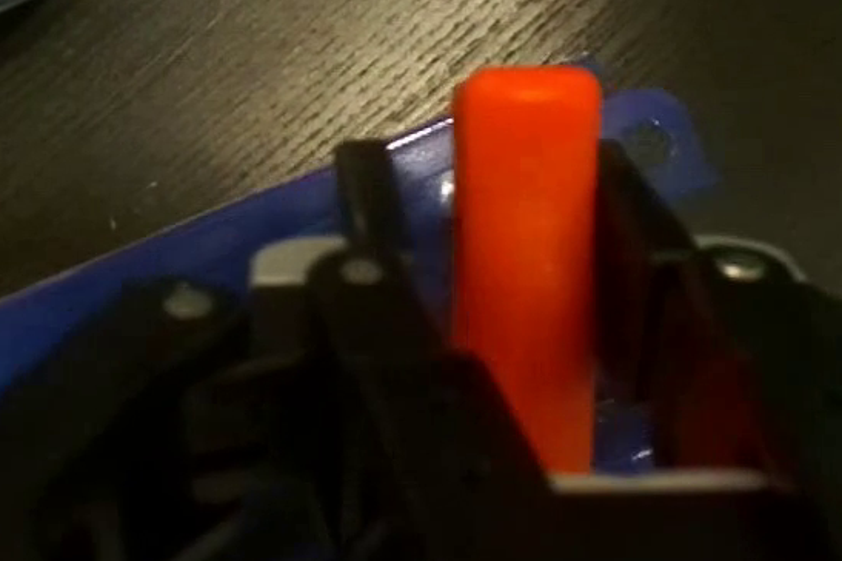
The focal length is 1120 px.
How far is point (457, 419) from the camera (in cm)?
9.6
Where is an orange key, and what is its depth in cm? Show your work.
Pixel: (530, 108)
Opposite edges: (454, 267), (592, 270)
Apparent size = √((592 − 454)² + (270 − 267)²) = 138 px
True size ≈ 1.9 cm
Depth = focal length × true size ÷ apparent size = 1120 × 1.9 ÷ 138 = 15.4 cm
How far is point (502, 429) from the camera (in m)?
0.095
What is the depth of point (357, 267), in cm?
13.1
